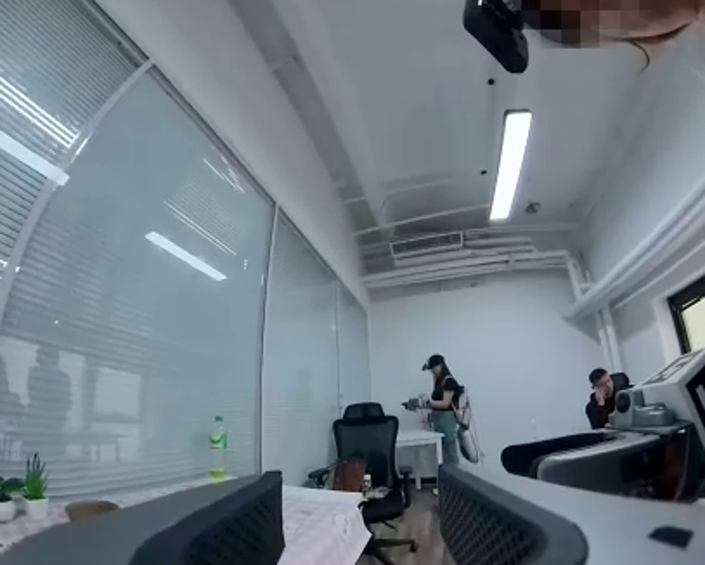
Question: Tell me how far into the scene point column 418, row 517 sits, measured from the camera.
Answer: 5.6 feet or so.

Question: Is point column 581, row 340 farther from the camera than point column 149, row 174, or is it the other way around?
Answer: The more distant is point column 581, row 340.

Question: What's the z-distance of point column 522, row 264 from the camera?
Answer: Depth: 10.3 feet.

